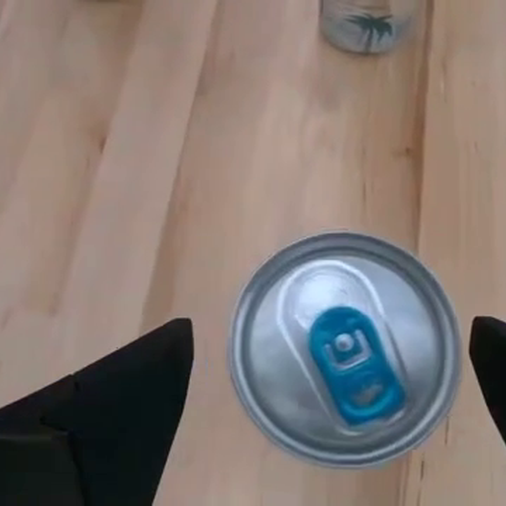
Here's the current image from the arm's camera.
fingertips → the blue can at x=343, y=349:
1.0 centimeters
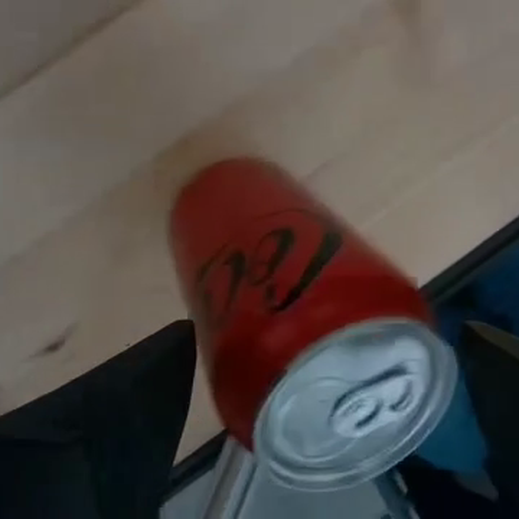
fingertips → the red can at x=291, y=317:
1.7 centimeters
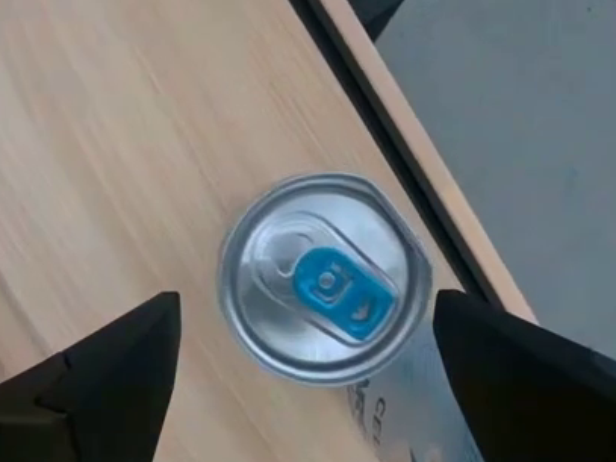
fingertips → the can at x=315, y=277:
0.9 centimeters
